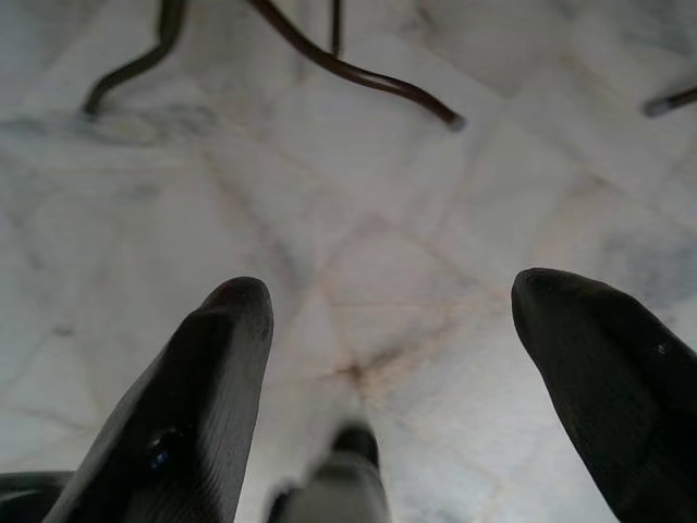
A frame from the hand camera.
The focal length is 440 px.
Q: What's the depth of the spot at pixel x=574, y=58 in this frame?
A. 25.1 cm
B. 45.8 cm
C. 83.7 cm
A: C.
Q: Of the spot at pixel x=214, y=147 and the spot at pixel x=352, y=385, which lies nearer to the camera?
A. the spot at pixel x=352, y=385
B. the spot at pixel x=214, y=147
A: A.
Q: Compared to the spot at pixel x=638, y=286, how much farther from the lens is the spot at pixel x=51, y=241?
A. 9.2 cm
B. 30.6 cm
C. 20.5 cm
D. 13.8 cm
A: D.
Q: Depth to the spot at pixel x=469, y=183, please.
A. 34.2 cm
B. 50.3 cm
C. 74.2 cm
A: C.
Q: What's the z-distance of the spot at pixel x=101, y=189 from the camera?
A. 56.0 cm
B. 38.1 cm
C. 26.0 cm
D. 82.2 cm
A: D.
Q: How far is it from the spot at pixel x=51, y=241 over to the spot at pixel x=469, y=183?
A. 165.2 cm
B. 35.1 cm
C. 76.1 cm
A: C.
